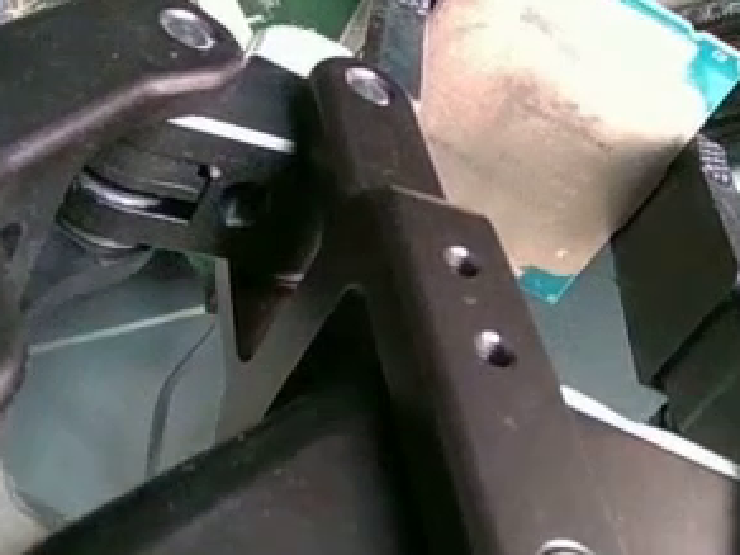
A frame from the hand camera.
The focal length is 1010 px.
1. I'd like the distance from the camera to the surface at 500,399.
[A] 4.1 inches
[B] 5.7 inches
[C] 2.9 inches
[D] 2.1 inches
C
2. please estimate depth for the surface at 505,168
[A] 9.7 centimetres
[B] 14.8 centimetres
B
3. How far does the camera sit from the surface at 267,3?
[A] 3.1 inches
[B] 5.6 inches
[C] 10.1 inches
C
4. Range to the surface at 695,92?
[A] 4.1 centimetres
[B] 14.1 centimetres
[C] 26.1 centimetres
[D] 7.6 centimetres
B
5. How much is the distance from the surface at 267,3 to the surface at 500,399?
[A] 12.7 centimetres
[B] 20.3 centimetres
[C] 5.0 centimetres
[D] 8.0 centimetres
B
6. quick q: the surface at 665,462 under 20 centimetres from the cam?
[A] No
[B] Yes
B
